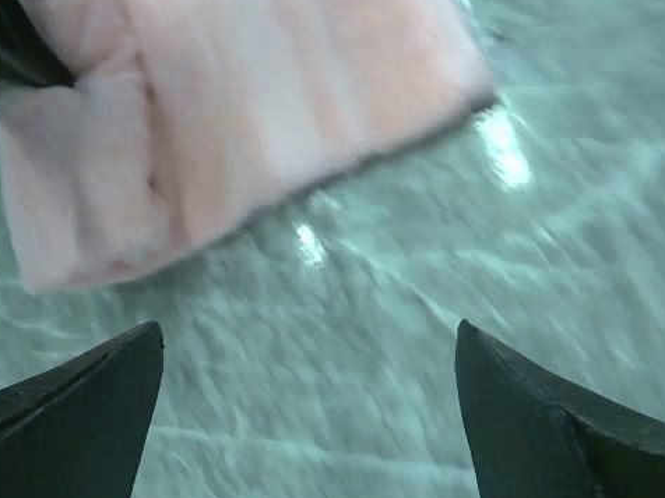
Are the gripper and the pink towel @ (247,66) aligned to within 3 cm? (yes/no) no
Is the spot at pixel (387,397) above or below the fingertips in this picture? below
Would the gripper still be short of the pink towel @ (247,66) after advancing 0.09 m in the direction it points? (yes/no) yes
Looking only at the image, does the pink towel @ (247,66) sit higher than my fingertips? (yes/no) yes
